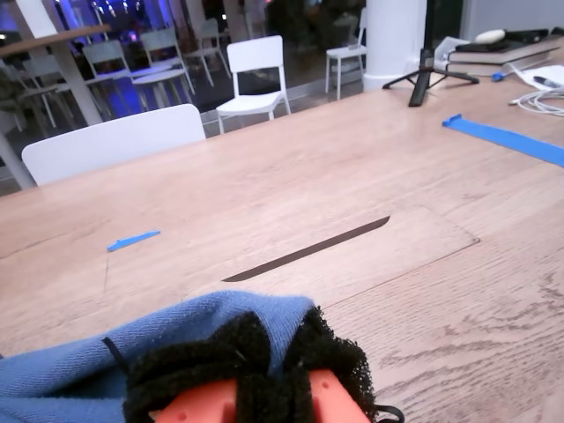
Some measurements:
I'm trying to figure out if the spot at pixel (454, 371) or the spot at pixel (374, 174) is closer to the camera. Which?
The spot at pixel (454, 371).
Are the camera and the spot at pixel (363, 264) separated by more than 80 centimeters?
Nope.
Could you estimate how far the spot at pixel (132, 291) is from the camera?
34.6 centimeters.
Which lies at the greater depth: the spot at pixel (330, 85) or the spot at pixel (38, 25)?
The spot at pixel (330, 85).
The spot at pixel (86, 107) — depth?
197.5 centimeters.
